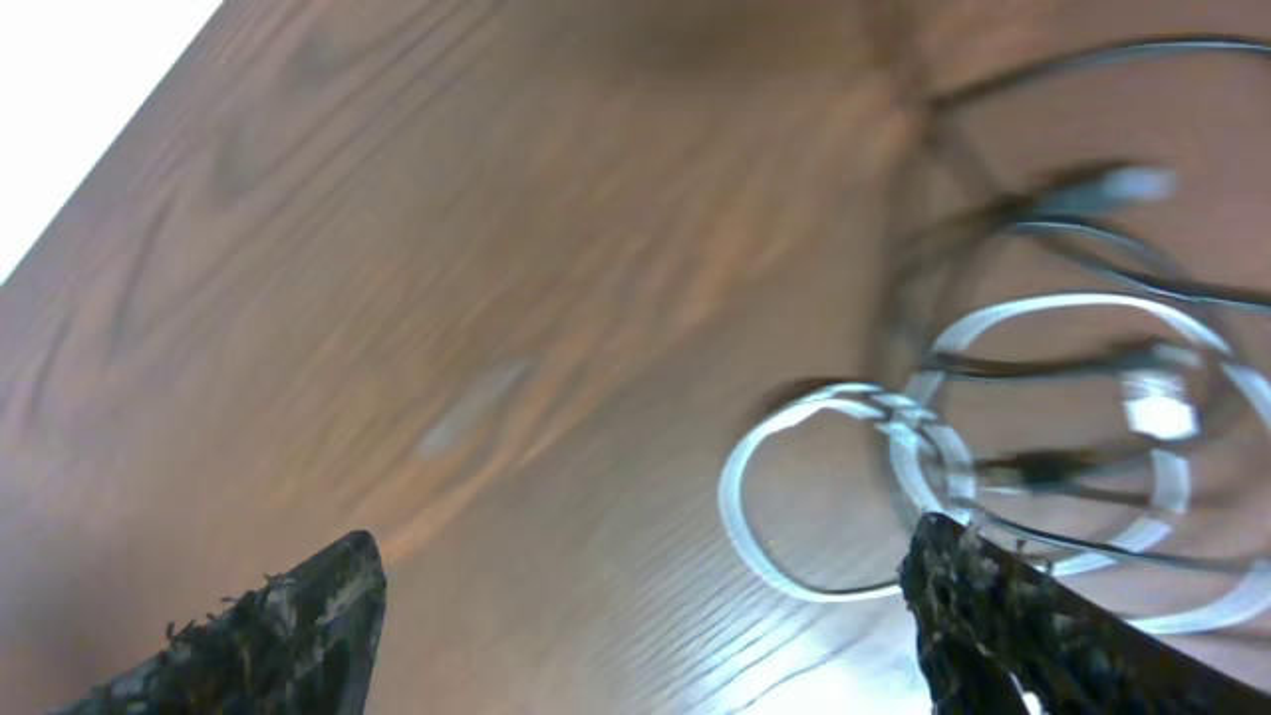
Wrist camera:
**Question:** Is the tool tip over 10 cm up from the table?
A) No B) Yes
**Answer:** B

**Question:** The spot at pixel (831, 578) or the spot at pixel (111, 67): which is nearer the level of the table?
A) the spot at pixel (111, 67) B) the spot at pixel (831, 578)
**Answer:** B

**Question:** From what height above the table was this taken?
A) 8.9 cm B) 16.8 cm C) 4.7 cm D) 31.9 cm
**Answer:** D

